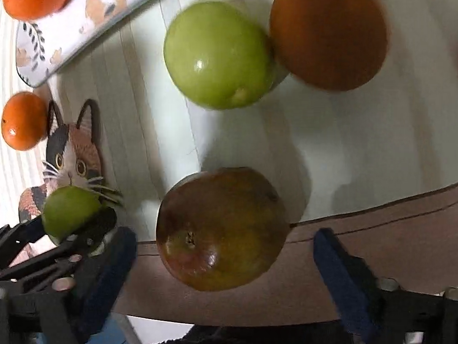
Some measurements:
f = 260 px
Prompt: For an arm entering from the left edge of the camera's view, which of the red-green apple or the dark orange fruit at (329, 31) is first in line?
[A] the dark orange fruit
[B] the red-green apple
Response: B

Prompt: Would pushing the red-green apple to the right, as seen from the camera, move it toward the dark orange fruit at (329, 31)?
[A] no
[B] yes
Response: B

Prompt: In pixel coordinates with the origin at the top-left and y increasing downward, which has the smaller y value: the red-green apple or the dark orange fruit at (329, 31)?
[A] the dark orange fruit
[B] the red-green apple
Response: A

